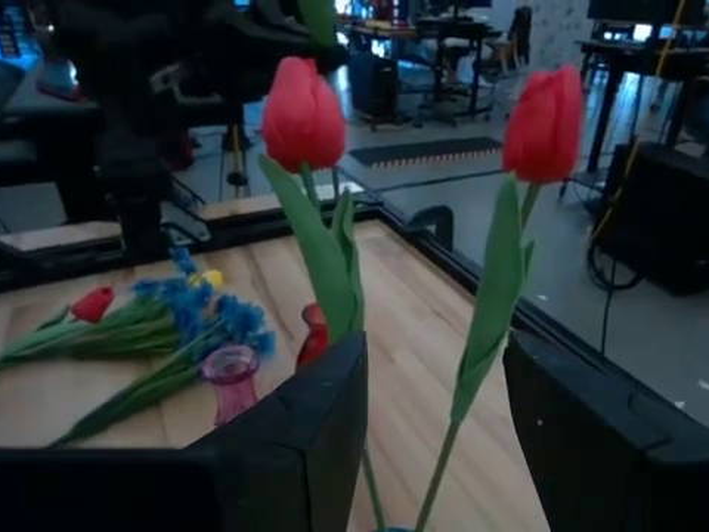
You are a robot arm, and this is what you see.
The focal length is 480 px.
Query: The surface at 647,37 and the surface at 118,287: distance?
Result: 9.6 ft.
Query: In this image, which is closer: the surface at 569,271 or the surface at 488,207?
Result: The surface at 569,271.
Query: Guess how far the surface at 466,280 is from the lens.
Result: 2.1 ft.
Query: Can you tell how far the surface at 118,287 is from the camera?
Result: 2.1 ft.
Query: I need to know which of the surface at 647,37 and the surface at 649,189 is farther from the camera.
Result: The surface at 647,37.
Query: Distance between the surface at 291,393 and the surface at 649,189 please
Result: 8.0 ft.
